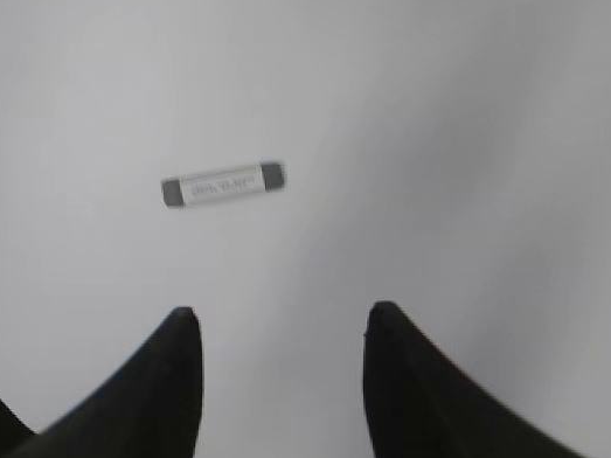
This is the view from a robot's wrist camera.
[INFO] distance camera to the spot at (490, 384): 36 cm
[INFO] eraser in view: Yes
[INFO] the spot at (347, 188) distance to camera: 32 cm
